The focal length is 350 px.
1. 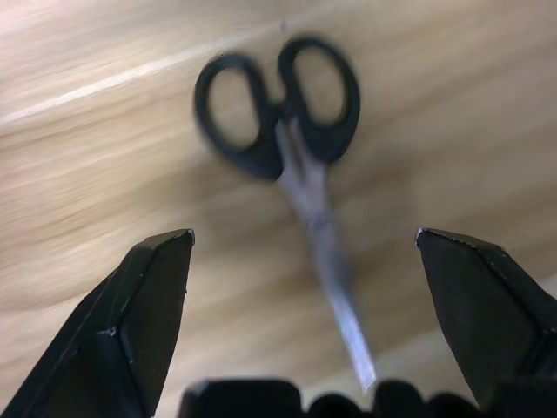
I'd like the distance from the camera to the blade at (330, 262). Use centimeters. 13.1
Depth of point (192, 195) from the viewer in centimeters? 13.4
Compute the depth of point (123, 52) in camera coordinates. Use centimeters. 13.9
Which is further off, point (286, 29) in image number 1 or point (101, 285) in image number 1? point (286, 29) in image number 1
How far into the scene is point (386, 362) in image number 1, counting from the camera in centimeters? 12.6
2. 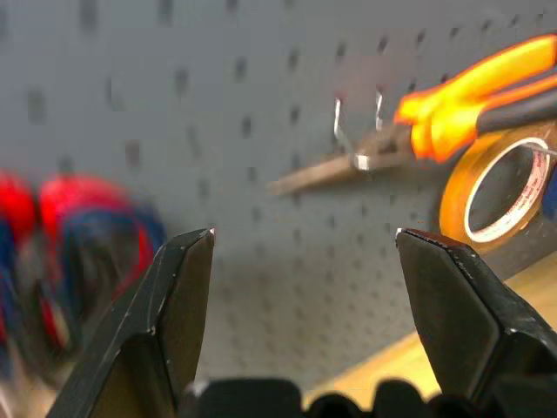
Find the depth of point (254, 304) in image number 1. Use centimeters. 13.0
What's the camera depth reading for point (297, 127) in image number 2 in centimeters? 16.4
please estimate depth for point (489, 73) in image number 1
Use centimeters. 14.2
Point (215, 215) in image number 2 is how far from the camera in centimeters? 17.0
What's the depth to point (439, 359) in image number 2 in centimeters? 8.2
